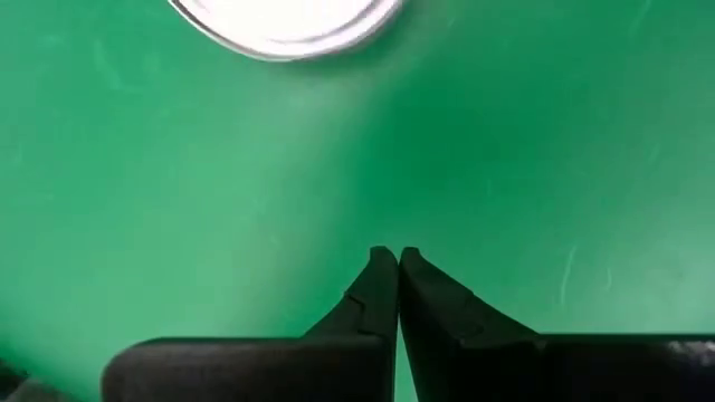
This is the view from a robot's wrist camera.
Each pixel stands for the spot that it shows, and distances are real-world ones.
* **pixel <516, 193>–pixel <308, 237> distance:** 3.4 inches
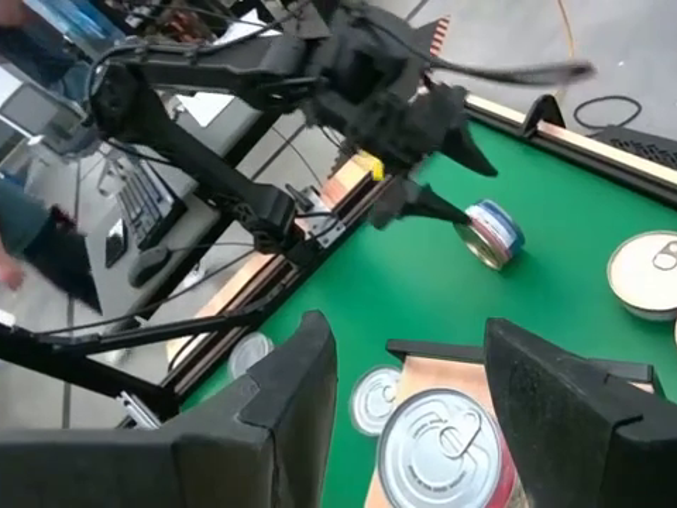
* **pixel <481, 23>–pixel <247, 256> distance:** 87.6 inches
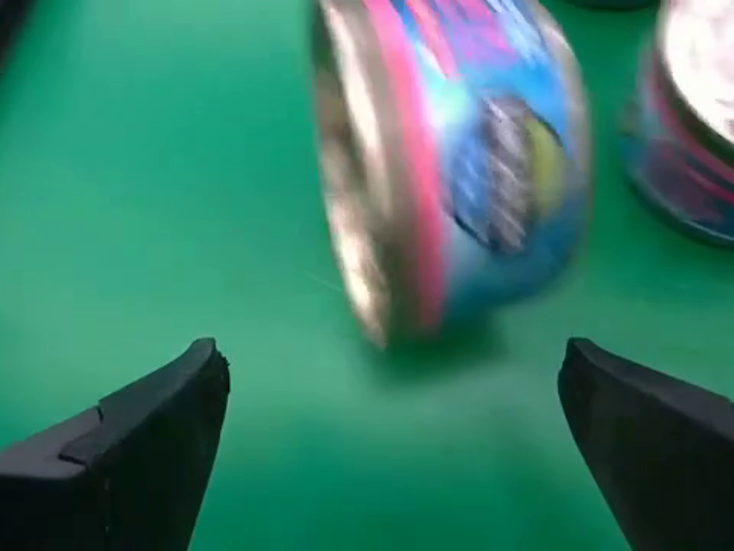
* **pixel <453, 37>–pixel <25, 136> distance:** 6.9 inches
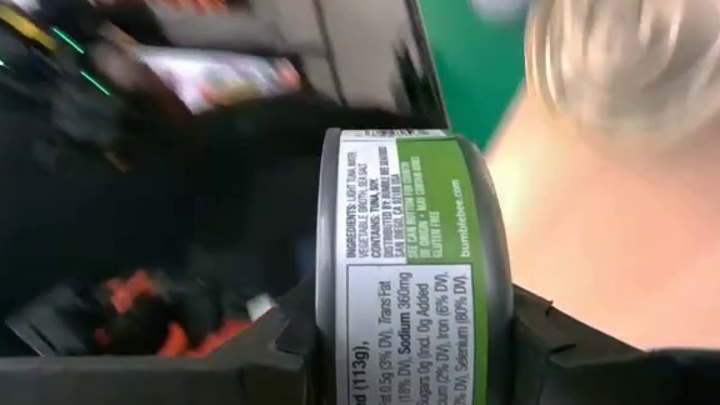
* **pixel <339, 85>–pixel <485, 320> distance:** 93.3 inches
